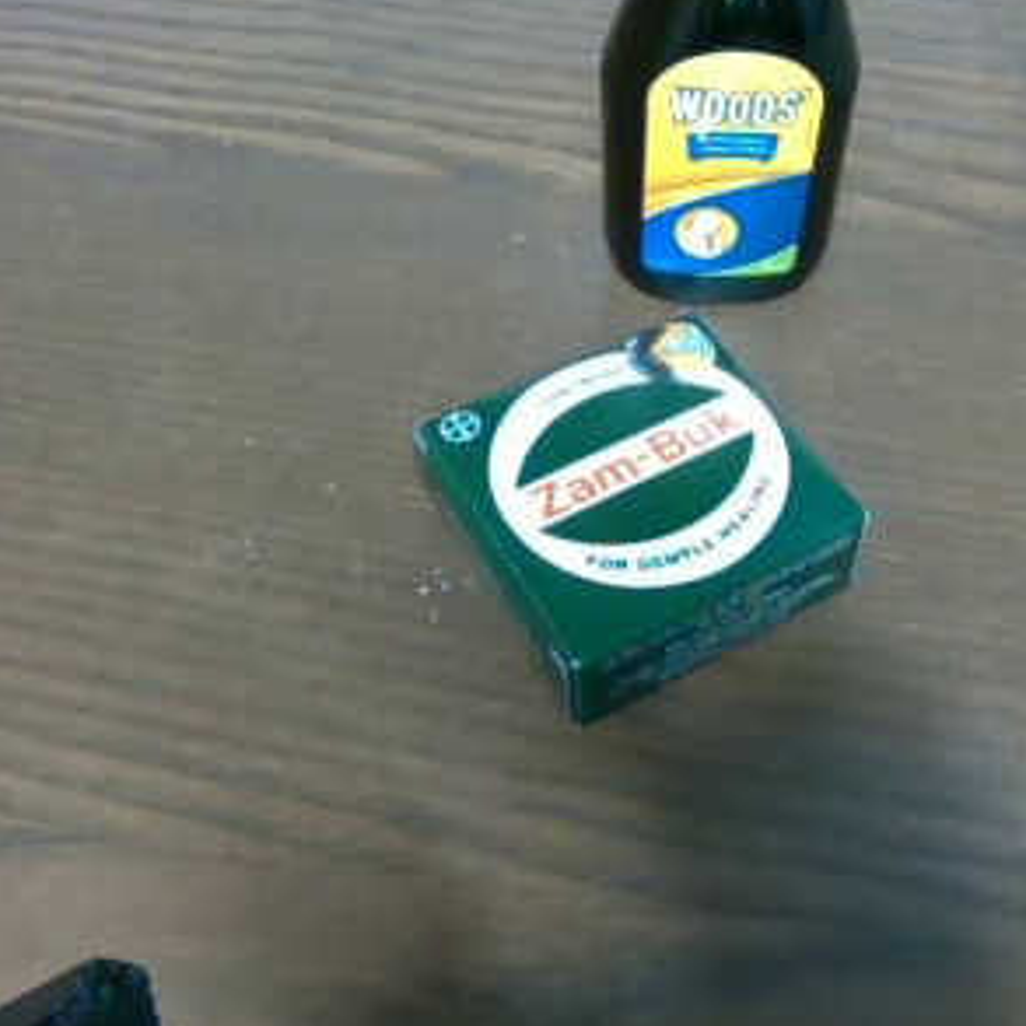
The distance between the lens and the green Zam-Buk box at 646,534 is 20.7 cm.
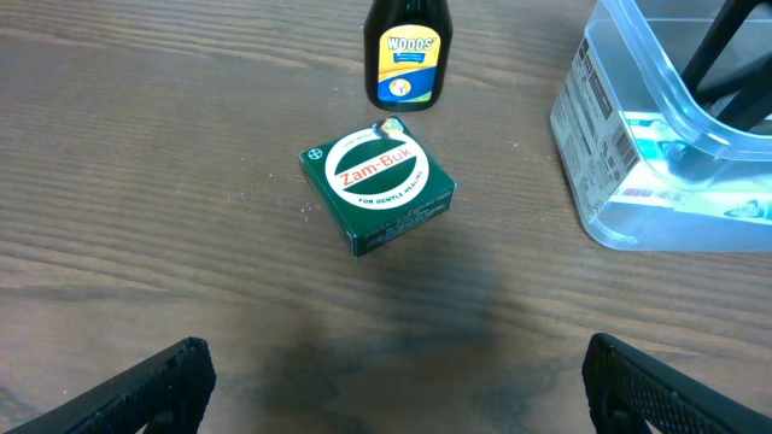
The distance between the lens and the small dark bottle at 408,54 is 23.4 cm.
